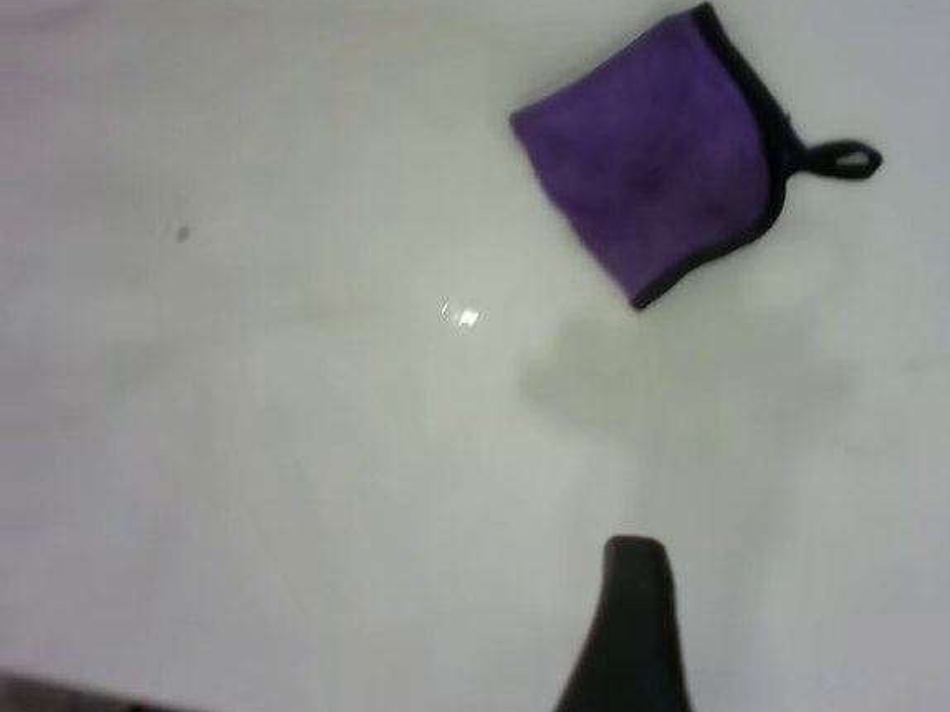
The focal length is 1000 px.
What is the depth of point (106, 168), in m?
0.504
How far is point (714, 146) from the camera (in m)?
0.498
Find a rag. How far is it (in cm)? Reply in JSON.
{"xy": [652, 158], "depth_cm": 49.6}
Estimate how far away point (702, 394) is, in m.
0.513
